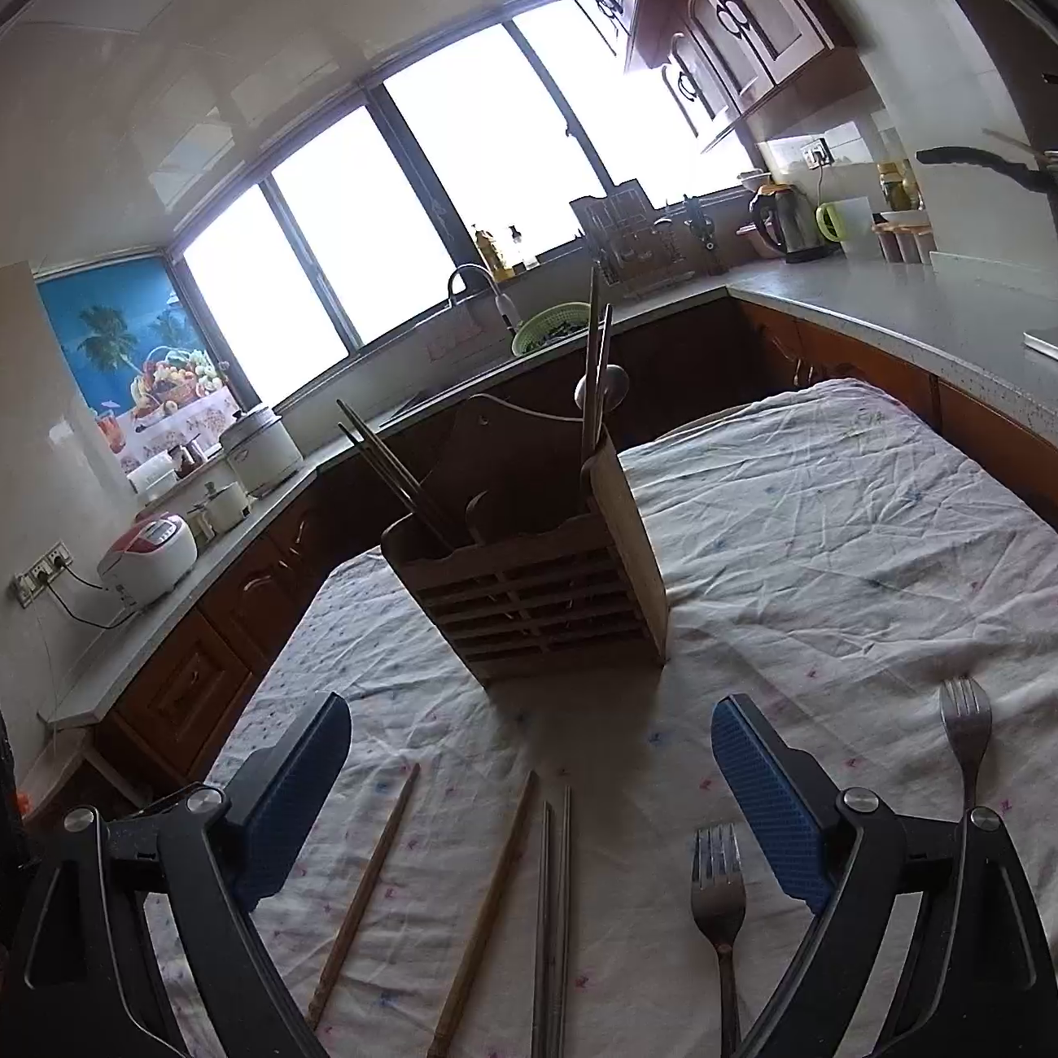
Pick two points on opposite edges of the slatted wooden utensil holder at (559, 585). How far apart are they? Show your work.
True size ≈ 18.1 cm
Edges: (506, 403), (534, 674)
Apparent size = √((534 - 506)² + (674 - 403)²) = 272 px
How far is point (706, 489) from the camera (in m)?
0.452
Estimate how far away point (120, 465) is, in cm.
135.8
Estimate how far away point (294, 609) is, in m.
1.358
